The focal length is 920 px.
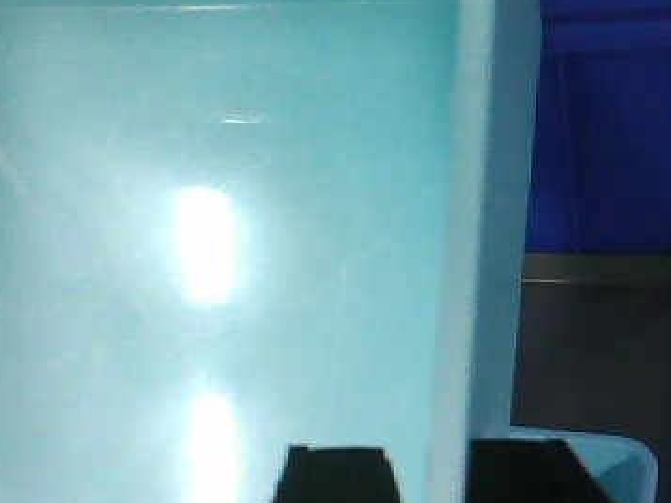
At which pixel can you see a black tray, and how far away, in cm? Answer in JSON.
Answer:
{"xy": [643, 380], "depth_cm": 50.3}

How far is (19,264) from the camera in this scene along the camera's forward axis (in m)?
0.24

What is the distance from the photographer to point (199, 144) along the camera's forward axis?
23.5cm

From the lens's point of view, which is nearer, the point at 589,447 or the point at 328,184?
the point at 328,184

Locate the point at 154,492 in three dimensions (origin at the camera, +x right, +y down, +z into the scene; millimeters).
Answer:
(-41, 56, 219)

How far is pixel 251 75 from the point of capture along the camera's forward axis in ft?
0.79

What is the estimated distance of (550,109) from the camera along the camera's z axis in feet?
1.81

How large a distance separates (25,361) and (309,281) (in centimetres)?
7.2

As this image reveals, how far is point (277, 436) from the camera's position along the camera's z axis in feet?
0.71

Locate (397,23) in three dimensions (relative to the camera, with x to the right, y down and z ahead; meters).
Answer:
(0.016, -0.060, 0.244)

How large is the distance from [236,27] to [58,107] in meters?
0.05

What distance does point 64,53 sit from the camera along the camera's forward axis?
0.821 feet

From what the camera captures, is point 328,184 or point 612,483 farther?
point 612,483

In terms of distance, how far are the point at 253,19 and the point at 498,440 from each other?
0.537 ft

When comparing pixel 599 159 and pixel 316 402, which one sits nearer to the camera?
pixel 316 402

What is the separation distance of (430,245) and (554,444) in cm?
11.8

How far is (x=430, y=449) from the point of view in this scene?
11.0 centimetres

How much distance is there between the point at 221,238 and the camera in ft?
0.75
